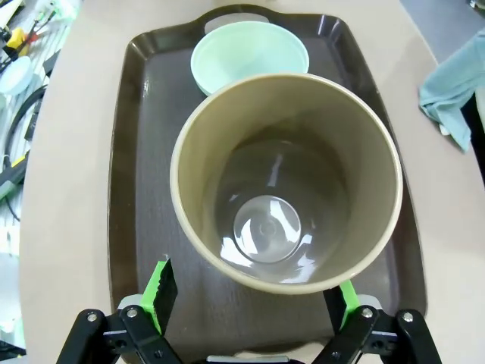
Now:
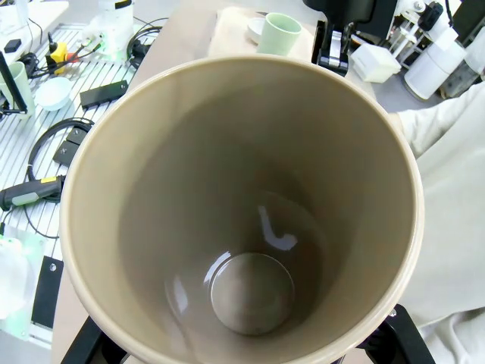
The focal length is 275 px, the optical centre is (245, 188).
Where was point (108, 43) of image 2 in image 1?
[63, 7]
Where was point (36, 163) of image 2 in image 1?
[12, 150]
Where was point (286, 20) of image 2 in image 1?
out of view
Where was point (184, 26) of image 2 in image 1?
out of view
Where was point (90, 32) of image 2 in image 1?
[41, 5]
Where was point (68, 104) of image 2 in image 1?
[34, 78]
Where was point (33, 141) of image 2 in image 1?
[7, 130]
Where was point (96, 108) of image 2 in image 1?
hidden
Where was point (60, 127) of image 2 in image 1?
[28, 104]
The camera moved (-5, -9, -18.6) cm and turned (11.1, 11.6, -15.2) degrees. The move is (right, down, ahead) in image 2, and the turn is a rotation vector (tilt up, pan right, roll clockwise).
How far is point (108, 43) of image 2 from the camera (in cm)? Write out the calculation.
In image 1: (63, 7)
Lens distortion: too large to triangulate
Depth by eye ≈ 73.0 cm
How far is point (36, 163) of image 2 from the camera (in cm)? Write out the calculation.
In image 1: (12, 150)
Lens distortion: too large to triangulate
Depth by eye ≈ 55.6 cm
